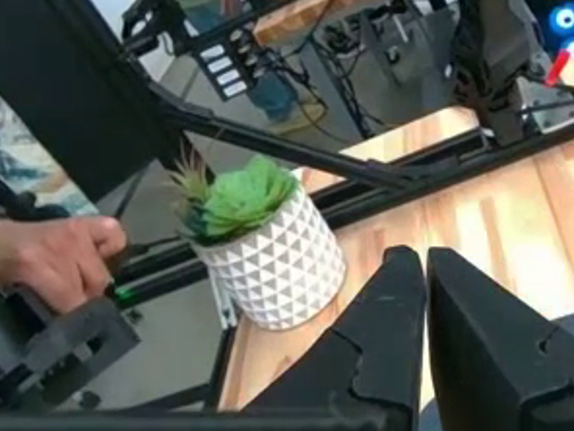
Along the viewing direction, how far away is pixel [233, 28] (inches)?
Roughly 70.4 inches.
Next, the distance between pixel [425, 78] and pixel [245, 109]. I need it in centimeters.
Roughly 95.6 centimeters.
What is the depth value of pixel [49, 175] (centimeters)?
Roughly 334.6 centimeters.
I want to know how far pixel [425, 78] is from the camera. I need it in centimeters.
Roughly 268.5 centimeters.
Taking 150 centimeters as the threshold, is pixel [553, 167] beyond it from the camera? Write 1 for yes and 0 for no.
0
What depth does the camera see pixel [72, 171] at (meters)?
Roughly 3.521 meters.
